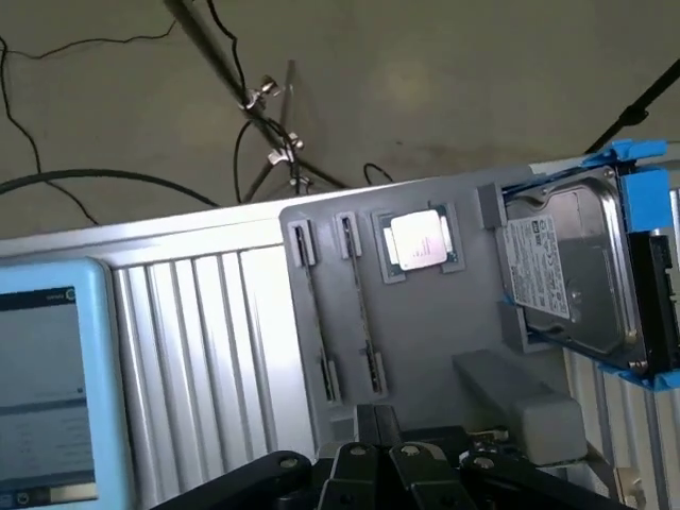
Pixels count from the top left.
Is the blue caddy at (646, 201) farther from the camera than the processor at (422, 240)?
No

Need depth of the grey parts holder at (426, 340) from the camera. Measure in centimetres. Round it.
34 centimetres

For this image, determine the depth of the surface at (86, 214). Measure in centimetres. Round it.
120 centimetres

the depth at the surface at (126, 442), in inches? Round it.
13 inches

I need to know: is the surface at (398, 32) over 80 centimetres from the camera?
Yes

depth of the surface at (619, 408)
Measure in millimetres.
347 millimetres

